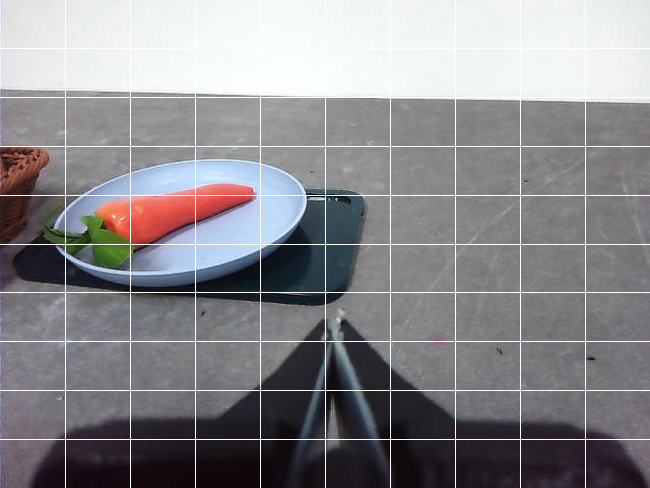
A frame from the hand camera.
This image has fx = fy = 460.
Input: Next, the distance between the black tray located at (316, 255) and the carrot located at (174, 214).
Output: 5 in
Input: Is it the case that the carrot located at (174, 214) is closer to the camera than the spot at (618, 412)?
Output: No
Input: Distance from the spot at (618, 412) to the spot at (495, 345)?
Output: 3 in
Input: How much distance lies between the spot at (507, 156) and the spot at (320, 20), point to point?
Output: 14 in
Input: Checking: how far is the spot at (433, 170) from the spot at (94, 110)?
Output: 21 in
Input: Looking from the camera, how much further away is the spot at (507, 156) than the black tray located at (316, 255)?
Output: 7 in
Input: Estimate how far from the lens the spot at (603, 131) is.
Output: 23 in
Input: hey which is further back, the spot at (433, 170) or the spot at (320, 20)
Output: The spot at (320, 20)
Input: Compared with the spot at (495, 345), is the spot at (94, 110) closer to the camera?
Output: No
